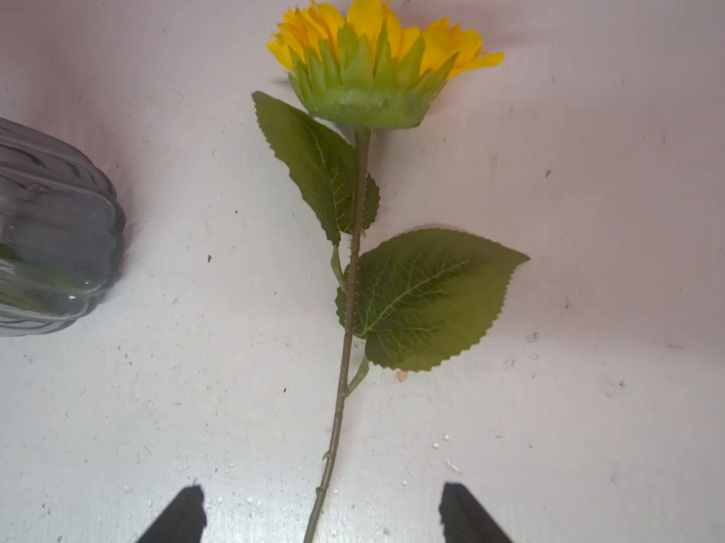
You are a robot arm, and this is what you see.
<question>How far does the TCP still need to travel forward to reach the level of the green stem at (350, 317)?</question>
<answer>about 0.100 metres</answer>
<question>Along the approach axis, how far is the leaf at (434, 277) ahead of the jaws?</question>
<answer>about 0.104 metres</answer>
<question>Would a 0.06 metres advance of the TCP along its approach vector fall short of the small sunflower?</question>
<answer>yes</answer>
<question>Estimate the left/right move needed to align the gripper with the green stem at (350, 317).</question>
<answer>right by 0.011 metres</answer>
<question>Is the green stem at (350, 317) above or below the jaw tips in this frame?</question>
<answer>above</answer>
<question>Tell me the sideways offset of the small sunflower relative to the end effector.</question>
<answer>right by 0.017 metres</answer>
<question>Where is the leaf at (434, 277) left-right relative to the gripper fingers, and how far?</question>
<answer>right by 0.050 metres</answer>
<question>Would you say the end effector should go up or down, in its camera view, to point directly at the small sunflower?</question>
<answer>up</answer>
